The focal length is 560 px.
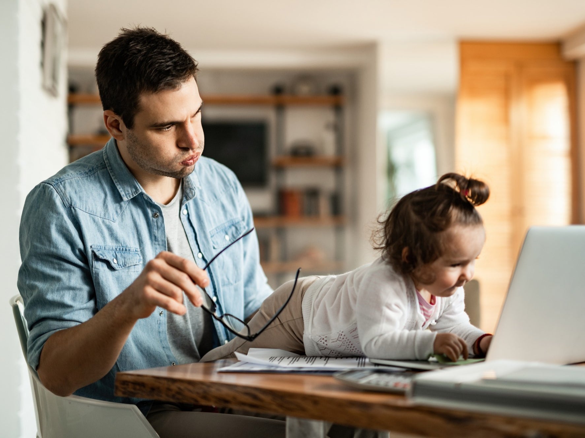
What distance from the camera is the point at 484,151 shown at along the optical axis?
5325 millimetres

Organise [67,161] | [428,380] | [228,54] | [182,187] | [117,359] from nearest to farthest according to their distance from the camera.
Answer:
[428,380]
[117,359]
[182,187]
[67,161]
[228,54]

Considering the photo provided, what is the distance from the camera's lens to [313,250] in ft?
20.9

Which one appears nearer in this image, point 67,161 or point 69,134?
point 67,161

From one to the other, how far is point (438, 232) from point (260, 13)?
4.29 meters

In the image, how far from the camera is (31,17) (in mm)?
2804

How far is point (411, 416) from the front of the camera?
0.56m

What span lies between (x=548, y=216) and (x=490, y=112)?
114 cm

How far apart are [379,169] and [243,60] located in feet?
6.11

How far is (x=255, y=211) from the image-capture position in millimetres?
6437

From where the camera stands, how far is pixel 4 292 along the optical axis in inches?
93.0

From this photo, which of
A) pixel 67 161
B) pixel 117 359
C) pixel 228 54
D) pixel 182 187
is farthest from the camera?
pixel 228 54

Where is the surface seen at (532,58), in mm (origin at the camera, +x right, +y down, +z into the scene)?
(2350, -1569, 5458)

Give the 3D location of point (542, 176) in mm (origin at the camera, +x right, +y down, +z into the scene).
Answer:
(2405, -411, 5356)

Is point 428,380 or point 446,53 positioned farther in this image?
point 446,53

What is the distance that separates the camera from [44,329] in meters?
0.99

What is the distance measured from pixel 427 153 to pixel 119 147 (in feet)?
18.1

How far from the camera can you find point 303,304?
1025 mm

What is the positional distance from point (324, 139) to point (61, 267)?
18.3 feet

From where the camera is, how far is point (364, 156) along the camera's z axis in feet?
20.1

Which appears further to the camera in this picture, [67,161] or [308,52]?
[308,52]

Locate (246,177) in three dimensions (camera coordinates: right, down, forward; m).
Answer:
(-0.52, -0.47, 6.34)

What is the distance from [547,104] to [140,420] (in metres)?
5.46
